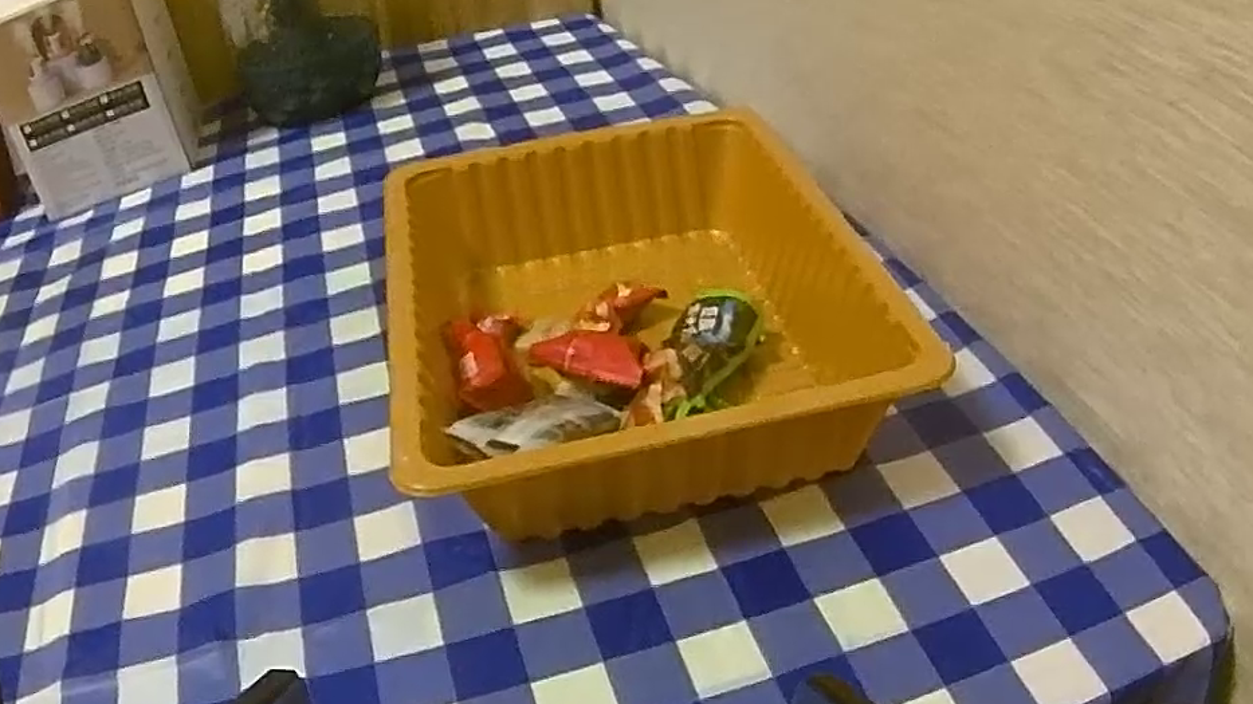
Prompt: distance camera the red snack packet at (603, 360)
(Unit: cm) Just the number.
Response: 43.6

Prompt: Edge to edge, how wide is the orange plastic tray at (699, 201)? (Unit: cm) Just the number.
Response: 21.6

Prompt: hey which is further back, the orange plastic tray at (699, 201) or the white box at (81, 56)
Response: white box

Prompt: If I drew a straight line from the white box at (81, 56) to the orange plastic tray at (699, 201), how long would it be? (Unit: cm) Just the number.
Response: 49.1

